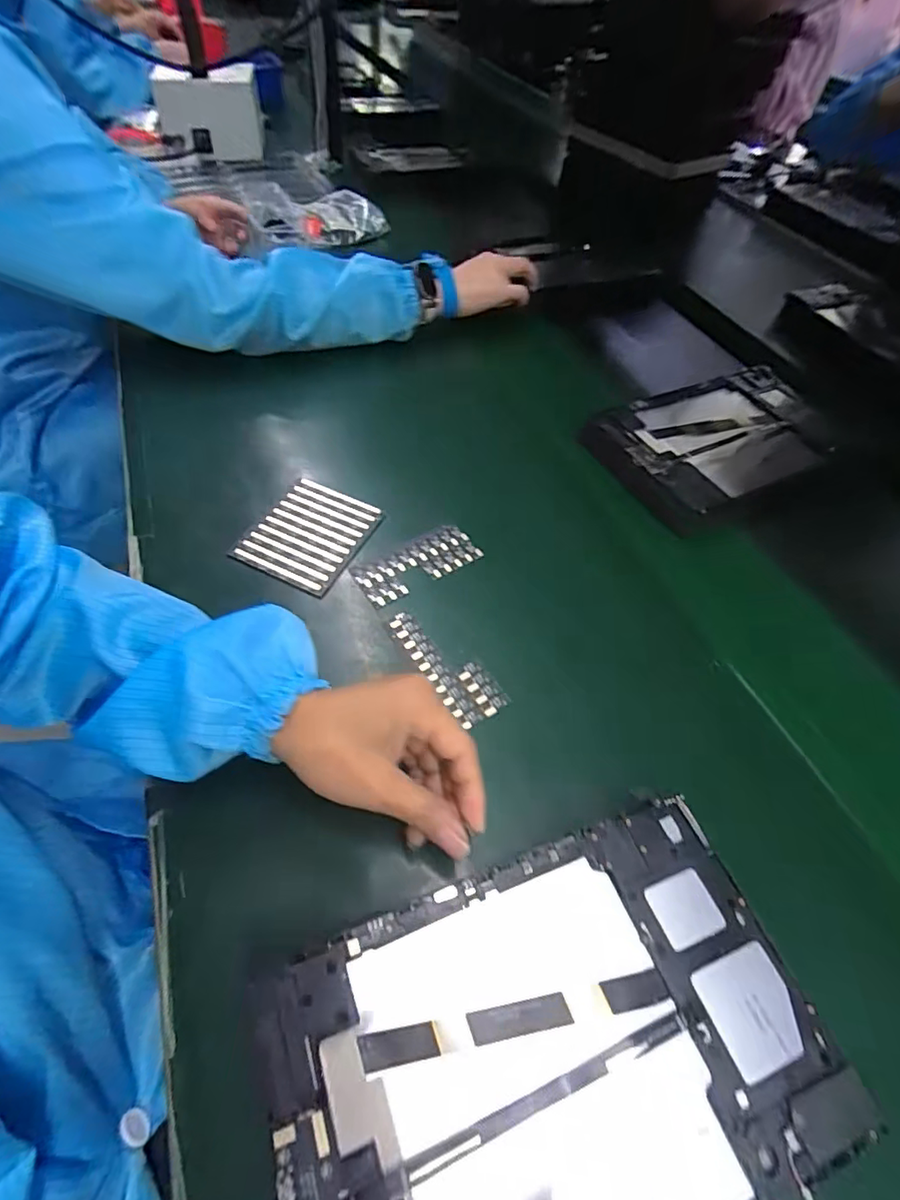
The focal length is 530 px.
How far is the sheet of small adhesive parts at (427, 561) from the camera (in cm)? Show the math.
Opposite edges: (361, 591), (471, 539)
Actual span ≈ 9.7 cm
Span in the image = sqrt((471 - 361)^2 + (591 - 539)^2) = 122 px
Depth = focal length * actual span / span in the image = 530 * 9.7 / 122 = 42.1 cm
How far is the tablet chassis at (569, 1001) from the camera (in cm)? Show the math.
Opposite edges: (267, 1091), (871, 1094)
Actual span ≈ 26.9 cm
Span in the image = sqrt((871 - 267)^2 + (1094 - 1091)^2) = 604 px
Depth = focal length * actual span / span in the image = 530 * 26.9 / 604 = 23.6 cm
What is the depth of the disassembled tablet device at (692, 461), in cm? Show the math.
Opposite edges: (623, 485), (799, 397)
Actual span ≈ 19.4 cm
Span in the image = sqrt((799 - 623)^2 + (485 - 397)^2) = 197 px
Depth = focal length * actual span / span in the image = 530 * 19.4 / 197 = 52.2 cm
